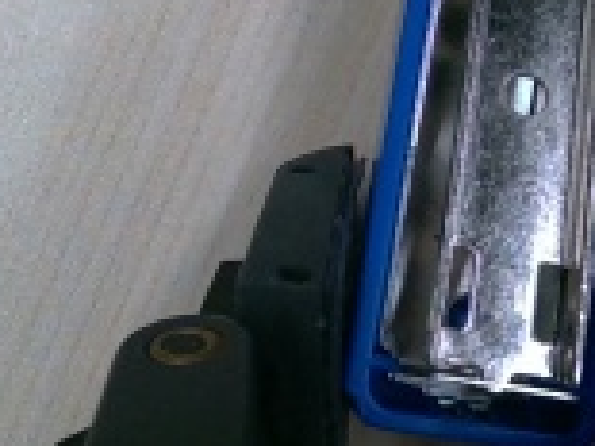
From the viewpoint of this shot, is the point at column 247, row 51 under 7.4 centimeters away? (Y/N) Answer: N
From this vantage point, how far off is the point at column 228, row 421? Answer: about 6.3 centimeters
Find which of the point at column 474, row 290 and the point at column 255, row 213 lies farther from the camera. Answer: the point at column 255, row 213
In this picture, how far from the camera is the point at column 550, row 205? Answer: about 7.5 centimeters
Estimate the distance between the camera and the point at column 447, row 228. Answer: about 7.5 centimeters
